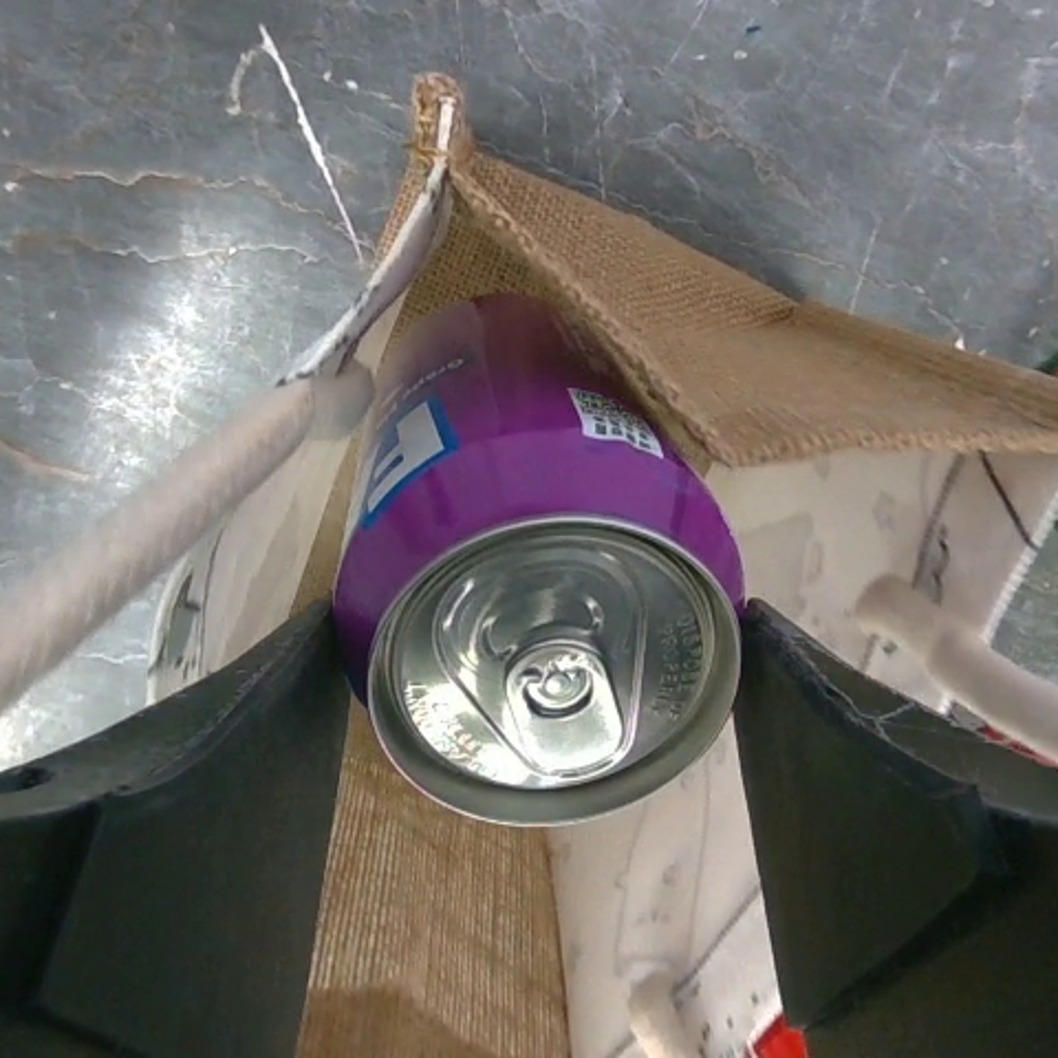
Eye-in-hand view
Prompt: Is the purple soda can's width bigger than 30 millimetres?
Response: yep

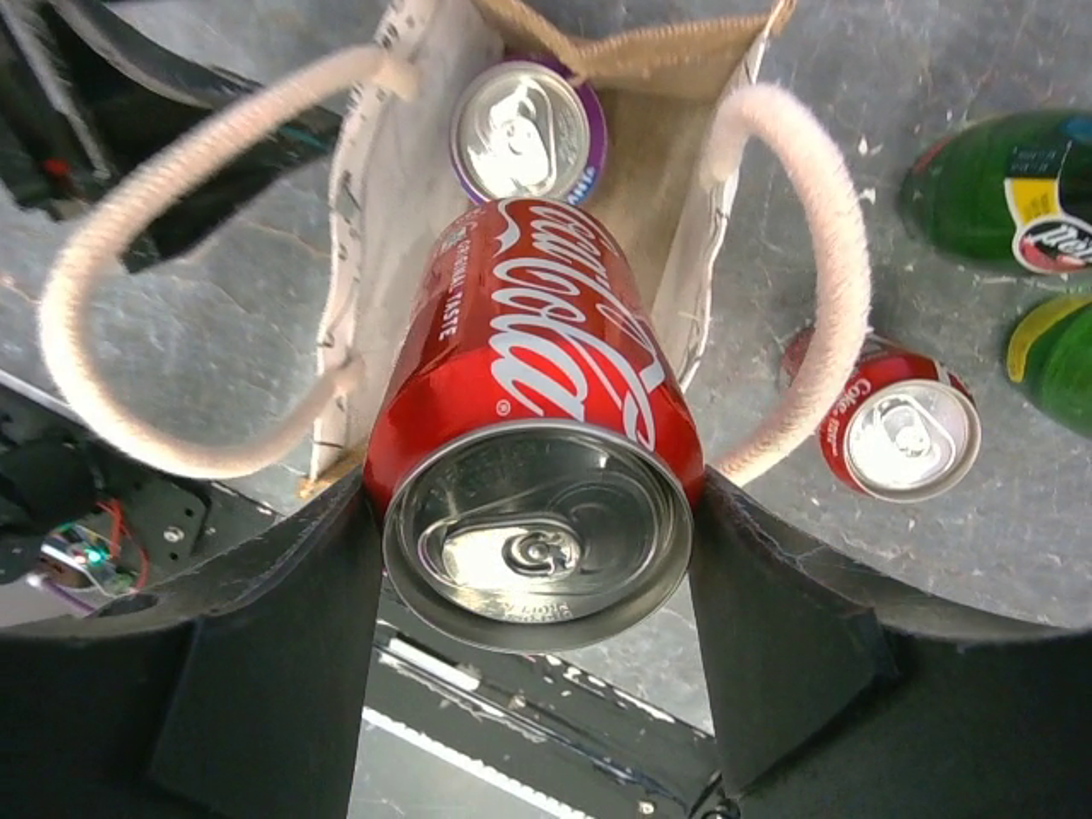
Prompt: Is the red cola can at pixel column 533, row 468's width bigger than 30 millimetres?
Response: yep

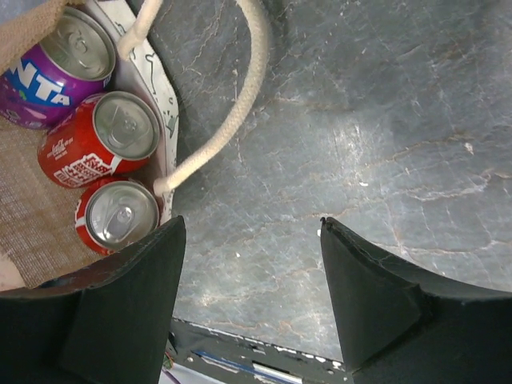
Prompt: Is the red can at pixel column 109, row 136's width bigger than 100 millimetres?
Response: nope

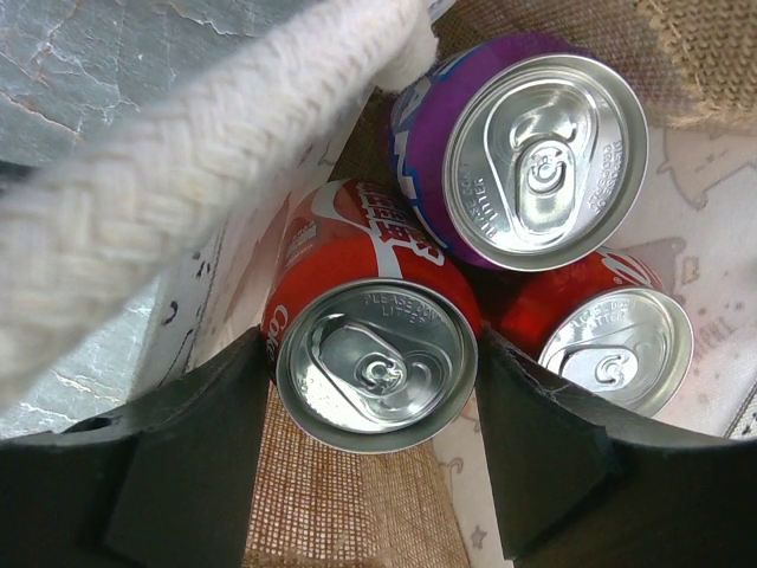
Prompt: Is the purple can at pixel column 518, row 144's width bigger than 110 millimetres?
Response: nope

